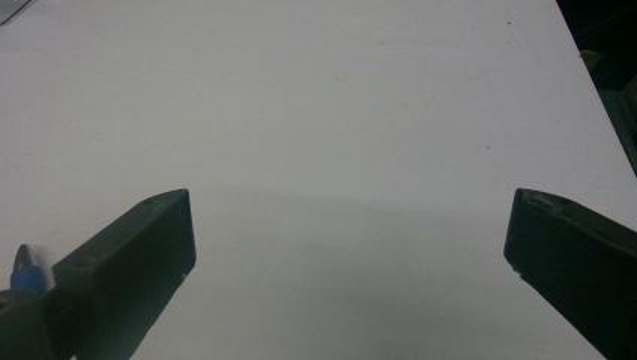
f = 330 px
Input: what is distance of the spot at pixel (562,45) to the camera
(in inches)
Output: 9 in
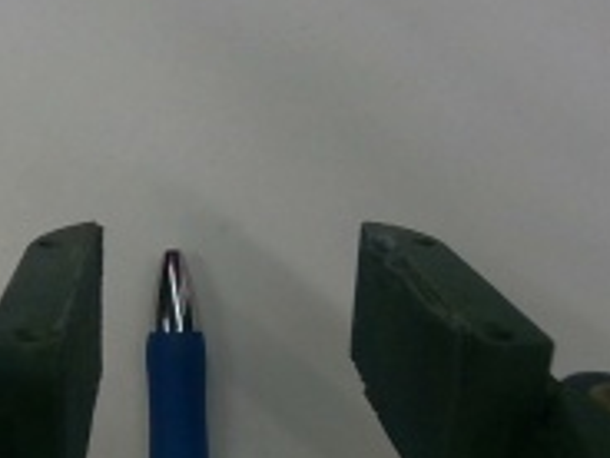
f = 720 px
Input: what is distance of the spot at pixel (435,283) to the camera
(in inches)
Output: 3 in
